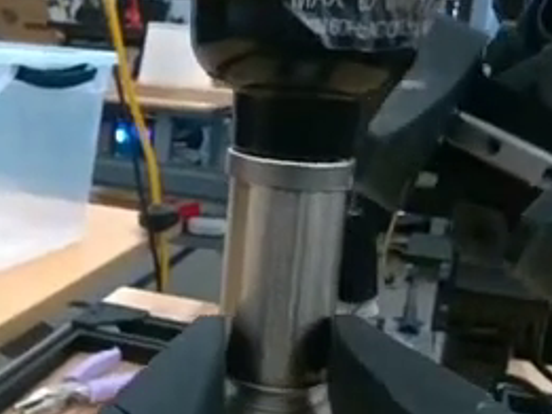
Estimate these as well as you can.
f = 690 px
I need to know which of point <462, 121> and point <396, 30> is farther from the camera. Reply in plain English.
Point <462, 121>, by depth.

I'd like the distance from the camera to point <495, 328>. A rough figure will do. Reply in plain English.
Around 60 cm.

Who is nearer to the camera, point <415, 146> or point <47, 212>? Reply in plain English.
Point <415, 146> is closest.

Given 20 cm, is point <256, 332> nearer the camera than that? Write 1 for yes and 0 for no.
1

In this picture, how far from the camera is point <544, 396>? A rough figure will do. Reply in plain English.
The depth is 60 cm.

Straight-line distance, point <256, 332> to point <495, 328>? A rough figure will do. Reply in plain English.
Straight line: 53 cm.

